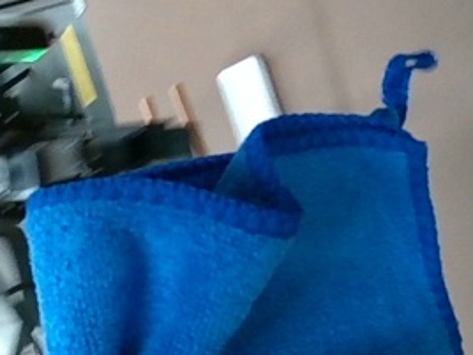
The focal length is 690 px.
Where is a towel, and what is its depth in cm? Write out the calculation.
Location: (247, 315)
Edge pixels: (47, 340), (448, 304)
Span in pixels = √((448 − 47)² + (340 − 304)²) = 403 px
Physical span ≈ 9.5 cm
Distance = focal length × physical span / span in pixels = 690 × 9.5 / 403 = 16.3 cm
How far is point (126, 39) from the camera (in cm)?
121.9
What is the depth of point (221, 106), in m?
0.97
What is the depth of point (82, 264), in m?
0.14
